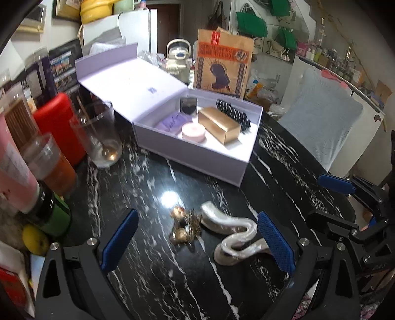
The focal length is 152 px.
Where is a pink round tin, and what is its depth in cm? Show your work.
Pixel: (194, 131)
Opposite edges: (181, 132), (205, 133)
Span in pixels = √((205 − 181)² + (133 − 132)²) = 24 px
Physical span ≈ 4.9 cm
Depth = focal length × physical span / span in pixels = 152 × 4.9 / 24 = 31.0 cm
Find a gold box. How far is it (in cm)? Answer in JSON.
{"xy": [218, 124], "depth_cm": 30.1}
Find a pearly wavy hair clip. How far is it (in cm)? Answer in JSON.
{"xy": [249, 228], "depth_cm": 16.9}
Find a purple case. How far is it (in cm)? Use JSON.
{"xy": [172, 121], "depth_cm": 33.7}
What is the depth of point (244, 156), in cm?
29.7
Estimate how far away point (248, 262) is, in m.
0.169
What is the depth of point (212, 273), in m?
0.160
